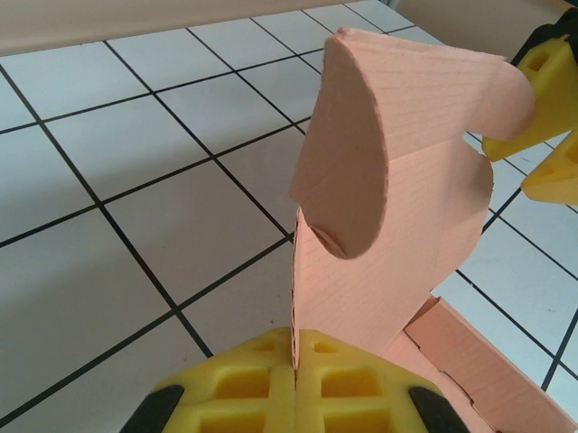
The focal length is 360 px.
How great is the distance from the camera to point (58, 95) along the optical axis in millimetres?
313

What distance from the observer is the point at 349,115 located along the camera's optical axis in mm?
68

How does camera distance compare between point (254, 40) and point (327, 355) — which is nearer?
point (327, 355)

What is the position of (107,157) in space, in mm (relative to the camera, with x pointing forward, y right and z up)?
(284, -143, 49)

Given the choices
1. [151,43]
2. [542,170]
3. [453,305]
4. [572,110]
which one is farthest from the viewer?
[151,43]

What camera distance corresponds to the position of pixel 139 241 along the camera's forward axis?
0.811 feet

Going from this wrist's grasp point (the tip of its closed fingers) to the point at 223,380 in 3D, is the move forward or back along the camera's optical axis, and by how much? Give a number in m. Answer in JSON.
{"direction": "back", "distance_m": 0.023}

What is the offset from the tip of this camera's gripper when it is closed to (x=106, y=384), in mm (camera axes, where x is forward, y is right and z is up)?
(98, -99, -56)

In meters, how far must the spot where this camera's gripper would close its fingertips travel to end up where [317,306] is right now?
0.02

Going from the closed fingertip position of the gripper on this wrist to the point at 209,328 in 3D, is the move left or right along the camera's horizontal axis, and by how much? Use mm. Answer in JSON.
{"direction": "left", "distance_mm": 50}

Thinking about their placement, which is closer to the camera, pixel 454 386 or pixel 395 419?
pixel 395 419

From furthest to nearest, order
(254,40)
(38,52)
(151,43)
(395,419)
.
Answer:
(254,40) → (151,43) → (38,52) → (395,419)

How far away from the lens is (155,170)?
0.29 m

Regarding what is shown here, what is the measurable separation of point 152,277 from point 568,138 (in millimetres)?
243

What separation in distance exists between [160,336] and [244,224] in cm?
10.1

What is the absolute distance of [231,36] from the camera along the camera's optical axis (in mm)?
441

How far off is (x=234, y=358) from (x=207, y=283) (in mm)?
172

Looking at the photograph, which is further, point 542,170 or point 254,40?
point 254,40

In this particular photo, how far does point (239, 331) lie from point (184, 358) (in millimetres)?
36

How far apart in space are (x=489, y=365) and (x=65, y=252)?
275 millimetres

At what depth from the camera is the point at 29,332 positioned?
0.649 feet

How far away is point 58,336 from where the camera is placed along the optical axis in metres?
0.20

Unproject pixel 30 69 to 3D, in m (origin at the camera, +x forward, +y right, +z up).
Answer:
(0.323, -0.235, 0.137)

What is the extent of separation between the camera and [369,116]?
6.4 cm

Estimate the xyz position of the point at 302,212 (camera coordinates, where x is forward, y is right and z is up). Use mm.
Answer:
(87, 4, 1)

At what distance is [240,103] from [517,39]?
0.49m

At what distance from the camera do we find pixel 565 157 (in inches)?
6.32
